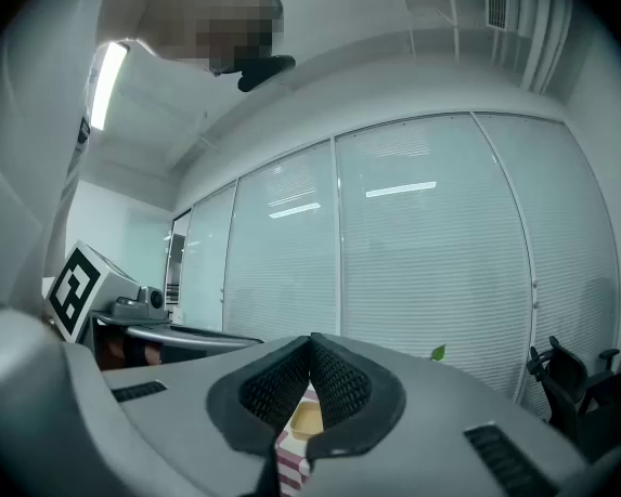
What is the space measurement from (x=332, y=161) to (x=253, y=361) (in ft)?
4.176

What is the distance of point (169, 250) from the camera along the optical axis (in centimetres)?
239.7

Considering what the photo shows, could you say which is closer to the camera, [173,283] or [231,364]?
[231,364]

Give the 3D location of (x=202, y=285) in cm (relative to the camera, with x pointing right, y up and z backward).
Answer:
(-117.6, -39.3, -156.5)

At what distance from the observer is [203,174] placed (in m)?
2.150

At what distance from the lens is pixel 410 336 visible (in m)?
0.686

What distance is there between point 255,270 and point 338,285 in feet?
2.248

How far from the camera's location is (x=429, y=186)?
0.785 meters

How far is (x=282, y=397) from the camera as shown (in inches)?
2.78

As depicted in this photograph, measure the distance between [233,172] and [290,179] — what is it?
895mm

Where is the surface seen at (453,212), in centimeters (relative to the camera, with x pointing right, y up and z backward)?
(76.6, 19.7, -70.1)

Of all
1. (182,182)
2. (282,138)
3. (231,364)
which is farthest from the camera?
(182,182)

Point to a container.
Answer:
(306, 418)

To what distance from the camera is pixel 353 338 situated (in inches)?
32.12

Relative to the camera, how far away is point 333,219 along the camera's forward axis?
1.027 meters

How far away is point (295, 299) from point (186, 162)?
3.391m

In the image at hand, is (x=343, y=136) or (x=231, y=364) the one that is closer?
(x=231, y=364)

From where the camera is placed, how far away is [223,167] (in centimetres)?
186.1
